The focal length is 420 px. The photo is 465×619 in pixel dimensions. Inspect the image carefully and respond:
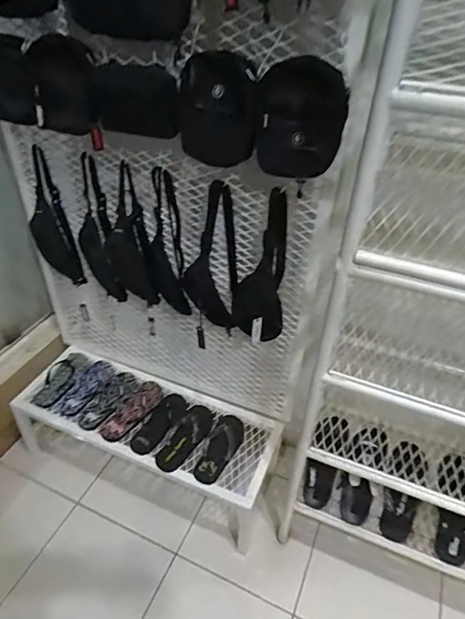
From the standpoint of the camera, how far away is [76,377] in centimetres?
152.1

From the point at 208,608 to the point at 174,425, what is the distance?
1.750 feet

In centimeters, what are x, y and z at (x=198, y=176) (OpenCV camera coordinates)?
(-8.9, -35.0, 111.4)

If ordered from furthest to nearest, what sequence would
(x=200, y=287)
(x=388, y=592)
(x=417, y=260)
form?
1. (x=388, y=592)
2. (x=200, y=287)
3. (x=417, y=260)

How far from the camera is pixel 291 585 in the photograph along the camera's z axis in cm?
130.2

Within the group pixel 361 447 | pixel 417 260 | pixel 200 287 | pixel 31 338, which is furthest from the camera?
pixel 31 338

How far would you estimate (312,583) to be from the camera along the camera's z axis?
4.564ft

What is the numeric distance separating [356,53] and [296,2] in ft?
0.463

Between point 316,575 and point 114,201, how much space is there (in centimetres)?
133.7

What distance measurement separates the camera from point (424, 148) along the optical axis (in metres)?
0.796

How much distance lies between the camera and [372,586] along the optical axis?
1.351 metres

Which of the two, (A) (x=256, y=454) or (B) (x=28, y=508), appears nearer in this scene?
(A) (x=256, y=454)

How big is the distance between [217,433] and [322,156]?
0.888 m

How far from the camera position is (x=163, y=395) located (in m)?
1.480

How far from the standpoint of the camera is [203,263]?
1.125 m

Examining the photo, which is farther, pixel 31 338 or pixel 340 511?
pixel 31 338

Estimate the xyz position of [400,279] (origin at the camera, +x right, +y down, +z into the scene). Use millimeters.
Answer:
(297, -53, 754)

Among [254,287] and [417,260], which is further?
[254,287]

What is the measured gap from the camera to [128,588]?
128.0 cm

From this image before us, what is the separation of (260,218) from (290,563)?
1077 mm

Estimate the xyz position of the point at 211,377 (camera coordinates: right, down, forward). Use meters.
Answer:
(-0.071, 0.228, 1.428)

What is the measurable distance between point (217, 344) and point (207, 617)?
79.8cm

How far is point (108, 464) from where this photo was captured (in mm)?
1578
